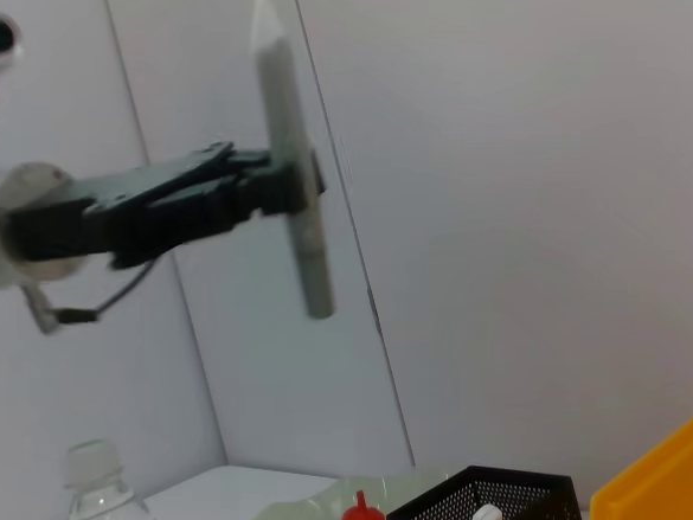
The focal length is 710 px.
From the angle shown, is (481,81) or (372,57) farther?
(372,57)

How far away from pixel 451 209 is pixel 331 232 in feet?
0.550

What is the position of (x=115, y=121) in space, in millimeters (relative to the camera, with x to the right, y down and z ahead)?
(-314, -188, 990)

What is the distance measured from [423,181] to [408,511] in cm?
32.3

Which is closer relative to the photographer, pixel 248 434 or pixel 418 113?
pixel 418 113

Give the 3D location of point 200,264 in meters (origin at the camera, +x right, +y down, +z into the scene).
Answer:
(-0.194, 0.006, 0.962)

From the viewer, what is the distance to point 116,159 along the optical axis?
0.984 m

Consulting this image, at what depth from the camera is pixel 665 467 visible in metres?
0.359

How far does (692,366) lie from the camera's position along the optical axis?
49.4 cm

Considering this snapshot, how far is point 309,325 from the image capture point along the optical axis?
2.647 ft

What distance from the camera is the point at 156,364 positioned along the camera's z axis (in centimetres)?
98.5

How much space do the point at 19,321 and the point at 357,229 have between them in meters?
0.449

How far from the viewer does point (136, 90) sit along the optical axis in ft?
3.248

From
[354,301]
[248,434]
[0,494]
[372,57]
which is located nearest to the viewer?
[372,57]

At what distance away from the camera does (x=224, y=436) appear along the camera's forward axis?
1.013 metres

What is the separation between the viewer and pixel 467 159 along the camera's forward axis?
0.597 metres

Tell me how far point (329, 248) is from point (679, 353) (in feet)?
1.193

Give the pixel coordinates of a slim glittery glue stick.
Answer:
(282, 104)
